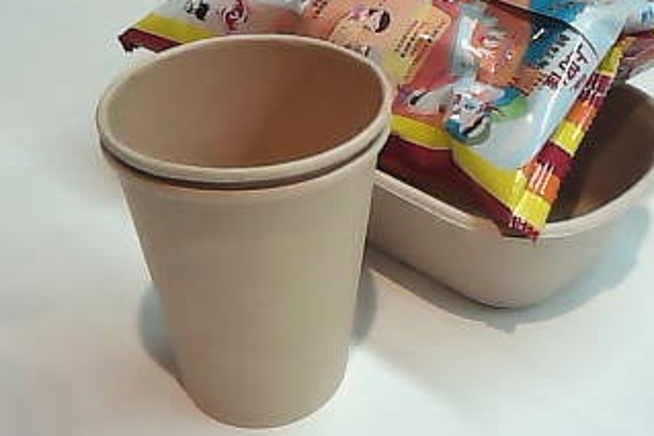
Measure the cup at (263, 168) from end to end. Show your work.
Actual size ≈ 11.1 cm
Endpoints: (220, 39), (336, 386)
Size in the image = √((336 - 220)² + (386 - 39)²) = 366 px
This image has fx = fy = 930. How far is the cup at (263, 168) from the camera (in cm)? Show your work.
Distance from the camera = focal length · actual size / size in the image = 930 · 11.1 / 366 = 28.2 cm
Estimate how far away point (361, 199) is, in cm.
24.6
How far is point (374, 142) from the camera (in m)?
0.24
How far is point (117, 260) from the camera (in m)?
0.34
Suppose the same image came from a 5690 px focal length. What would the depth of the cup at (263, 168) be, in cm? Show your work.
Distance from the camera = focal length · actual size / size in the image = 5690 · 11.1 / 366 = 172.6 cm
